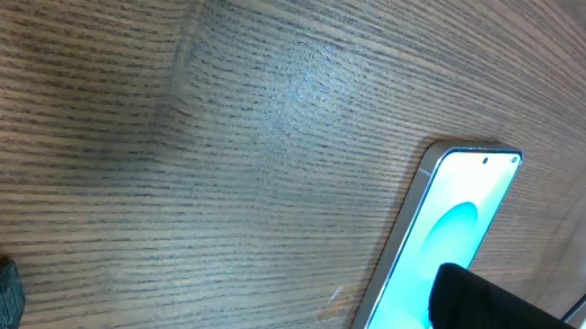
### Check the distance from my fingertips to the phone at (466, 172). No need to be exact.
The straight-line distance between the gripper tips and the phone at (466, 172) is 5 in.

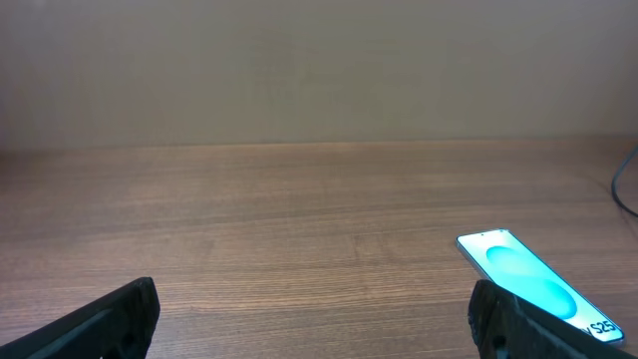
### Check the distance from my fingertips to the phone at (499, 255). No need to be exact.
The straight-line distance between the gripper tips and the phone at (499, 255) is 13 in.

